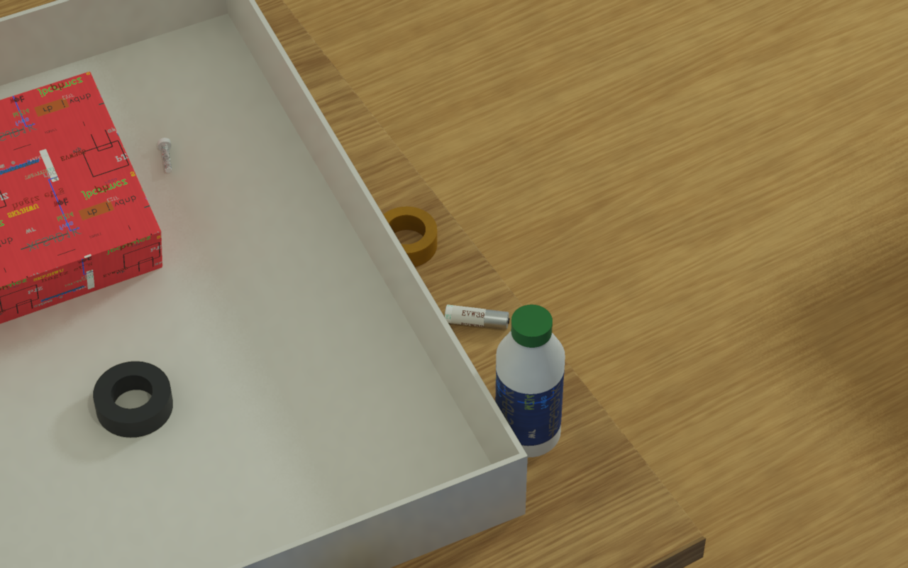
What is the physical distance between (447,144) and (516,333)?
1.34 metres

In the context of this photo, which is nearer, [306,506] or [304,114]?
[306,506]

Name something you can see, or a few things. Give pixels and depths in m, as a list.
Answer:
- bottle (531, 380): 1.615 m

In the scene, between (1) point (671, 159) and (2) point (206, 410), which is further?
(1) point (671, 159)

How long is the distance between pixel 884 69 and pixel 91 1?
4.609ft

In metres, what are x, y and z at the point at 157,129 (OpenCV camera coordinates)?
(-0.255, -0.133, 1.905)

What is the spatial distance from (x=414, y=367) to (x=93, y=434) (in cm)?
25.3

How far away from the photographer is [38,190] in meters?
1.76

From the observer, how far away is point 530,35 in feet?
9.98

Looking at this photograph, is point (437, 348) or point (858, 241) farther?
point (858, 241)

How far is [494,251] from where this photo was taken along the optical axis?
9.166 ft

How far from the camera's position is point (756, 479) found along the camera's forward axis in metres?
2.57

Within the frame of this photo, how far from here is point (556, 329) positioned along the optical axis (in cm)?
271.4

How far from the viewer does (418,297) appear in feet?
5.62

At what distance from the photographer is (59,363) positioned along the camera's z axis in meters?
1.74

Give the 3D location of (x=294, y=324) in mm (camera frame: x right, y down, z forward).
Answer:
(-127, 33, 1767)

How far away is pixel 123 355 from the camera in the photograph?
1.75 meters

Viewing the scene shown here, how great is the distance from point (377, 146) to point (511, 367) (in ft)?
1.14
